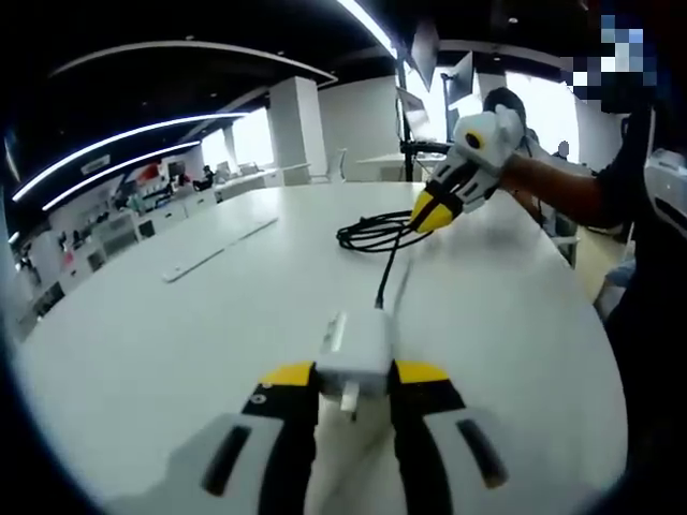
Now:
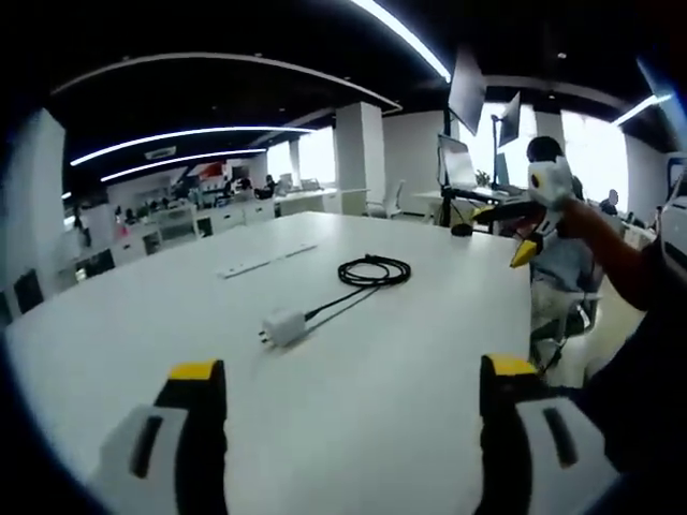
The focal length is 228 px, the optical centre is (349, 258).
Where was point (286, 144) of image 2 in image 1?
[220, 132]
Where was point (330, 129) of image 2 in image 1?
[263, 109]
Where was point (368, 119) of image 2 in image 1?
[304, 94]
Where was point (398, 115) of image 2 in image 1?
[334, 86]
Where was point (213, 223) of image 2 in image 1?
[155, 225]
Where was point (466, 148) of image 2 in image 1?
[422, 104]
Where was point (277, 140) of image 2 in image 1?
[210, 129]
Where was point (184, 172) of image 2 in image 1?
[121, 180]
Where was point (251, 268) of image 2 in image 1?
[202, 262]
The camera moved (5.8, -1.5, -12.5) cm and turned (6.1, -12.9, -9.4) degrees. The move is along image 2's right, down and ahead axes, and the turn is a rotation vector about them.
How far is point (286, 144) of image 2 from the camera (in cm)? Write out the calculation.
In image 1: (220, 132)
Lens distortion: too large to triangulate
Depth ≈ 618.1 cm
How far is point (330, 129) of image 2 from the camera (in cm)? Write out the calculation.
In image 1: (263, 109)
Lens distortion: too large to triangulate
Depth ≈ 525.3 cm
